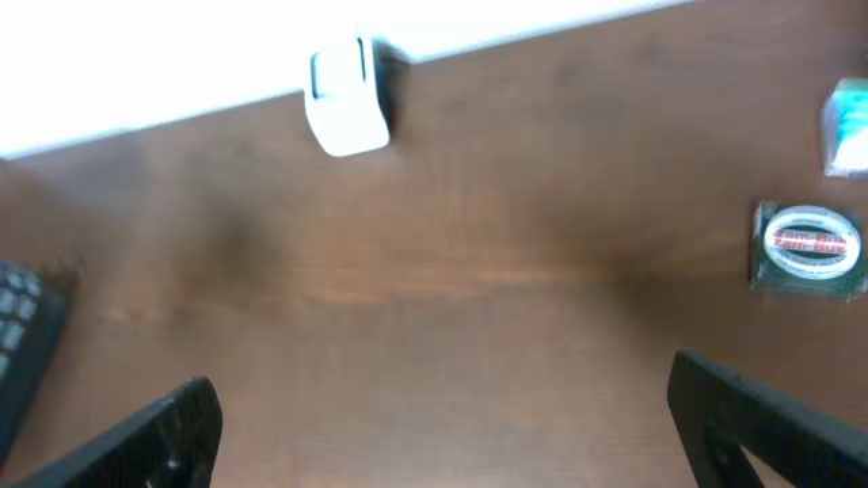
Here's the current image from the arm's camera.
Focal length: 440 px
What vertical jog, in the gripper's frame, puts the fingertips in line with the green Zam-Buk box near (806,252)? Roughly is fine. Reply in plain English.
The gripper should go 7 centimeters down.
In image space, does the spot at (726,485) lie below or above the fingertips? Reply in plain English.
In the image, the spot at (726,485) is below the fingertips.
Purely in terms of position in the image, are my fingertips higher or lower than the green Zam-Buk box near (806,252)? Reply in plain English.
In the image, the fingertips appear lower than the green Zam-Buk box near (806,252).
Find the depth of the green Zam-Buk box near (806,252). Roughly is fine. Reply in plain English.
32 centimeters, roughly.
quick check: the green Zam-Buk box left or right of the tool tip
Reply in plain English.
Right, judging by the image.
